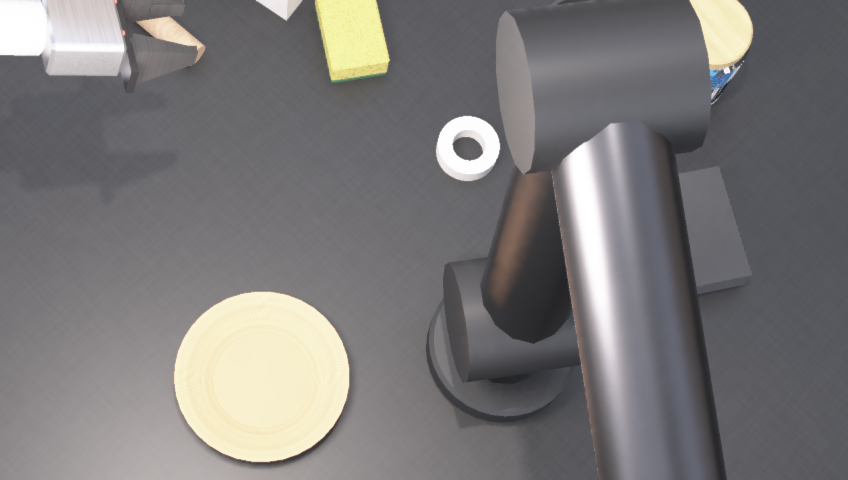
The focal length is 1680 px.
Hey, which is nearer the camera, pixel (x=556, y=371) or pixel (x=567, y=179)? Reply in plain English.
Pixel (x=567, y=179) is closer to the camera.
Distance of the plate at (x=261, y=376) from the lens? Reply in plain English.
Somewhere near 1.52 metres.
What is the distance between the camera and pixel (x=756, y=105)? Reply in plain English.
Pixel (x=756, y=105) sits about 1.66 metres away.
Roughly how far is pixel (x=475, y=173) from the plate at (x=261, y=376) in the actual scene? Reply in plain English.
roughly 0.28 metres
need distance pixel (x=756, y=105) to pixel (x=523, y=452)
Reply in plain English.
My estimate is 0.42 metres.
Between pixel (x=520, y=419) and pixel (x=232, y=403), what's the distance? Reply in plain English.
That's roughly 0.26 metres.
